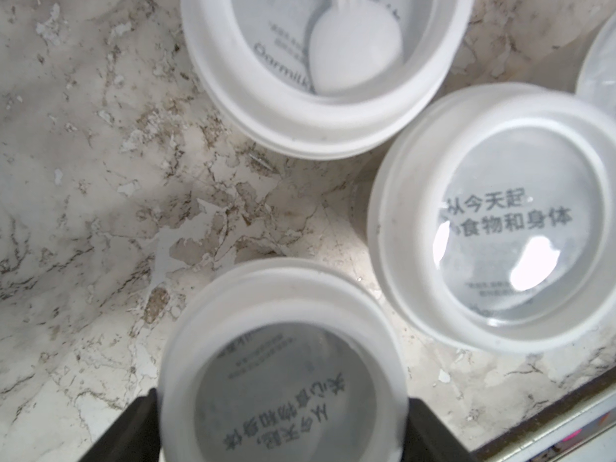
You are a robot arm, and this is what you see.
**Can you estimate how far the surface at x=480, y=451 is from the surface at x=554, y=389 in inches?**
2.0in.

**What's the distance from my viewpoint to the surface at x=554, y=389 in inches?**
7.8in.

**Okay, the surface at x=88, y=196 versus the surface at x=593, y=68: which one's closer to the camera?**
The surface at x=593, y=68.

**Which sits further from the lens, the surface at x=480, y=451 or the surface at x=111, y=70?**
The surface at x=480, y=451.

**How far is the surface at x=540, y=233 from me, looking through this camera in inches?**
3.8in.

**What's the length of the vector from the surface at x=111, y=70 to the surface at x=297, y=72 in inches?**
4.0in.

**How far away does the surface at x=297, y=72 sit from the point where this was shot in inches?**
3.2in.

